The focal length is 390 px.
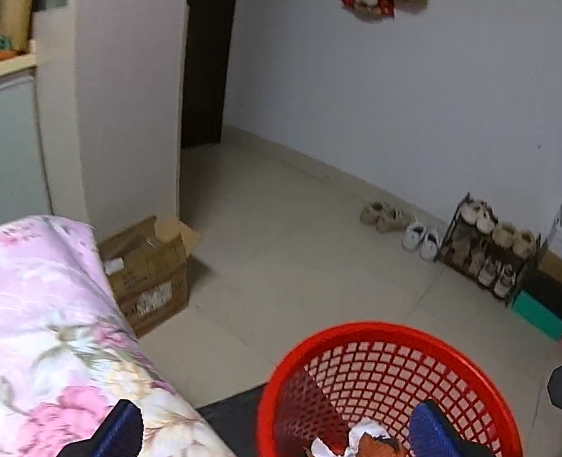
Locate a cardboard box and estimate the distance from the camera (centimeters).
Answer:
(148, 277), 100.8 centimeters

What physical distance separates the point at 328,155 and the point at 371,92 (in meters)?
0.45

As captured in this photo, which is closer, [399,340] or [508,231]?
[399,340]

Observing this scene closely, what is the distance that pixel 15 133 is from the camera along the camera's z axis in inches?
35.28

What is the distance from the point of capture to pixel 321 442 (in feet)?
1.17

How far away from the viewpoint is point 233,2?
2016mm

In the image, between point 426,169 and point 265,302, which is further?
point 426,169

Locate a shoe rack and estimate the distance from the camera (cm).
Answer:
(488, 252), 151.2 cm

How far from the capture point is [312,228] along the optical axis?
5.637 feet

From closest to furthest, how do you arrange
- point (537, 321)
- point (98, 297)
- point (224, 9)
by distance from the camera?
1. point (98, 297)
2. point (537, 321)
3. point (224, 9)

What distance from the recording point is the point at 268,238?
159.5cm

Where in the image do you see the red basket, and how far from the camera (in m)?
(494, 390), 0.264 m

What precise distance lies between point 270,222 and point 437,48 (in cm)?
112.7

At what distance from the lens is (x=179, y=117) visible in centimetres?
105.8

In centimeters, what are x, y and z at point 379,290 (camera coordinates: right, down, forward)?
(37.2, 22.6, 141.8)

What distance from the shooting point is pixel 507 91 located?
1409 millimetres

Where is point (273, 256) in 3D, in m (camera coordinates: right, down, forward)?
(-0.030, 0.108, 1.497)

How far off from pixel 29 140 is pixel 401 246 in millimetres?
1527

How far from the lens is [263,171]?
84.82 inches

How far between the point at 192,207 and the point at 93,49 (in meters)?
1.03
